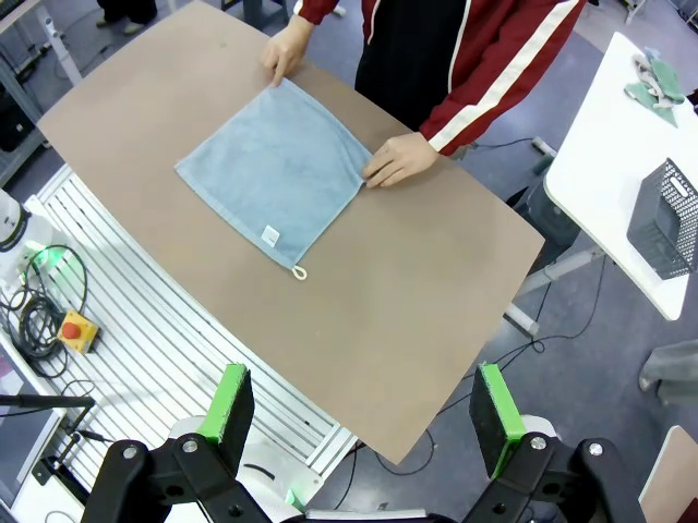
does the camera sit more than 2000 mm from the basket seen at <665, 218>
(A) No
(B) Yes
A
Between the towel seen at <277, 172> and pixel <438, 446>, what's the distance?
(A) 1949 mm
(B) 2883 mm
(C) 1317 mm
C
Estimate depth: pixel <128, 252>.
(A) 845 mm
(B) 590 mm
A
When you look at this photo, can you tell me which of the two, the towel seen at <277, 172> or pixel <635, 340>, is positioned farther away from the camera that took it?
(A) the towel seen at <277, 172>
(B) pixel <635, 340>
B
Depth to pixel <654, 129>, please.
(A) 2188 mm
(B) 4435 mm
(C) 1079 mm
C
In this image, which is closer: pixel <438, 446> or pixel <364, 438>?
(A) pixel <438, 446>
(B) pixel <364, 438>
B
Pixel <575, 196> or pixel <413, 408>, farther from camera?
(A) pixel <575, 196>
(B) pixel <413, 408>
A
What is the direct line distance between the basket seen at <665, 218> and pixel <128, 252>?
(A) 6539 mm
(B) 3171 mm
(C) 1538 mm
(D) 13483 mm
C
